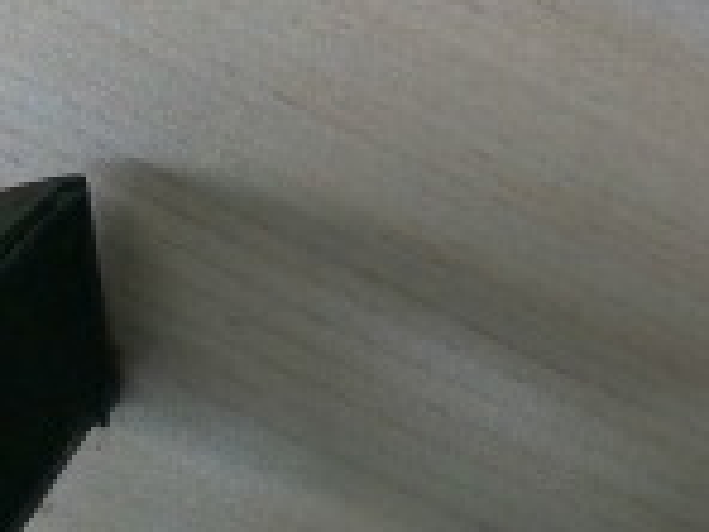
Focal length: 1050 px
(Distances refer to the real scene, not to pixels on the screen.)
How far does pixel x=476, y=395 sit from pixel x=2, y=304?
0.04 meters
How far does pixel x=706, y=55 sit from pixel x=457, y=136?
0.02 meters
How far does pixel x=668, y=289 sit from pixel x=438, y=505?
0.03 meters
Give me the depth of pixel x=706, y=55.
0.09 meters
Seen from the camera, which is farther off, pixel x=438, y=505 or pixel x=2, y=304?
Pixel x=438, y=505
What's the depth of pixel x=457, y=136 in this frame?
0.09 meters
